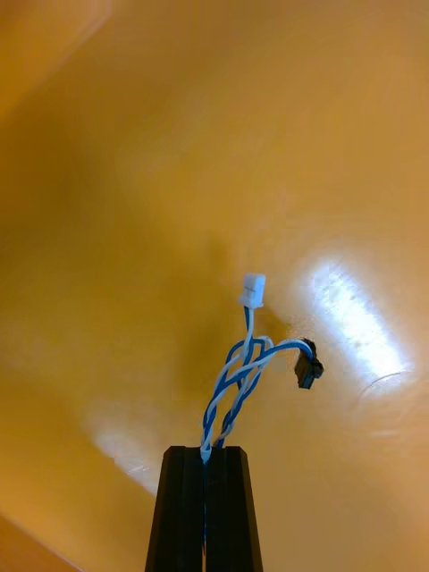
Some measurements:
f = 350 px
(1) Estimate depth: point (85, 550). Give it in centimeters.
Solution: 13.7 cm
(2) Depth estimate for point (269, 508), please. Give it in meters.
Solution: 0.136 m
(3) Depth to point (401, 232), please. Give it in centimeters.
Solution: 10.9 cm
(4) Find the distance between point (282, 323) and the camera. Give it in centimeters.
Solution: 11.5 cm
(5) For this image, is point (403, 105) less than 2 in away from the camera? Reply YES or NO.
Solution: NO
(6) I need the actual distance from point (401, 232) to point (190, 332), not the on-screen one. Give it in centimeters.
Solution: 7.3 cm
